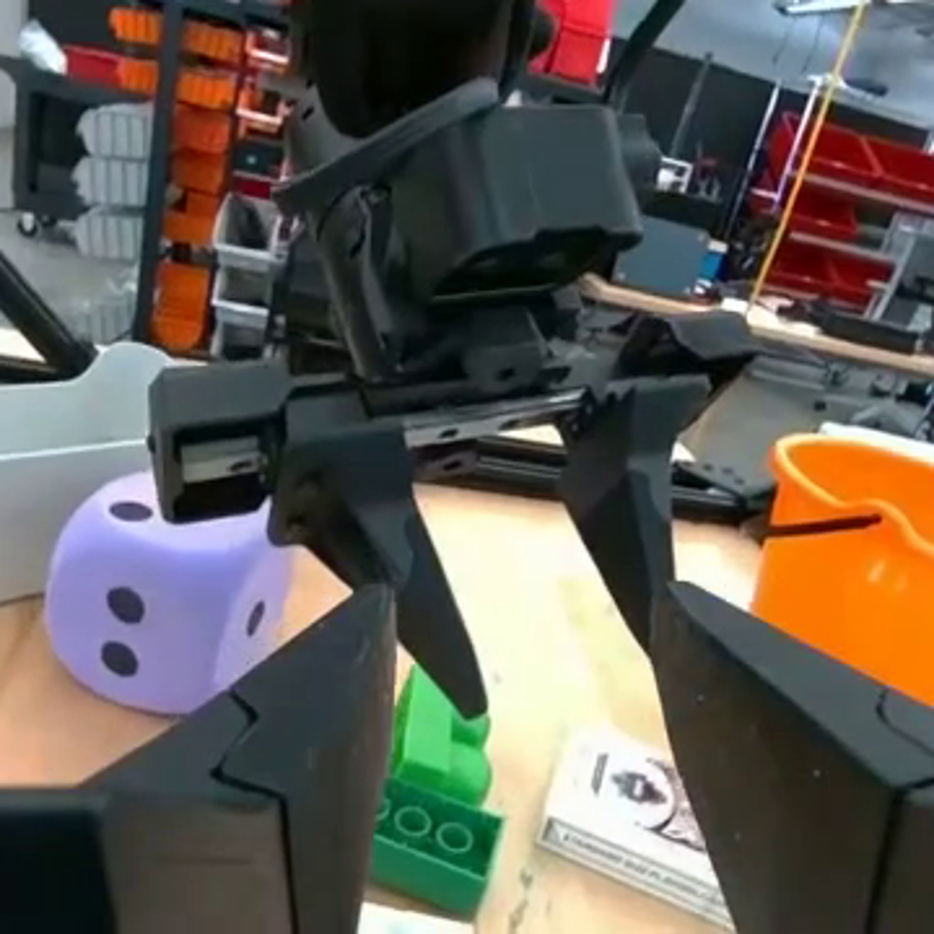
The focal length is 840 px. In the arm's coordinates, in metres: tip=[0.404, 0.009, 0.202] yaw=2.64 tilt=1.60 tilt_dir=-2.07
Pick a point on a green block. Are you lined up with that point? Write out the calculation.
Green block: at (437, 777)
Where the gripper would land, going straight down: below the picture
Offset right in the picture: about 0.022 m
Offset up in the picture: about 0.166 m
Picture right, in the arm's axes = (cos(yaw), sin(yaw)) = (cos(2.64), sin(2.64)) = (-0.877, 0.481)
Picture up, in the arm's axes = (-sin(yaw), cos(yaw)) = (-0.481, -0.877)
Move = offset right * picture right + offset up * picture up = 0.022 * (-0.877, 0.481) + 0.166 * (-0.481, -0.877) = (-0.099, -0.135) m
New position = tip + move = (0.404, 0.009) + (-0.099, -0.135) = (0.305, -0.126) m
Length of the move = sqrt((-0.099)^2 + (-0.135)^2) = 0.167 m
Lined up (within 0.02 m)? 0.167 >= 0.02, so no
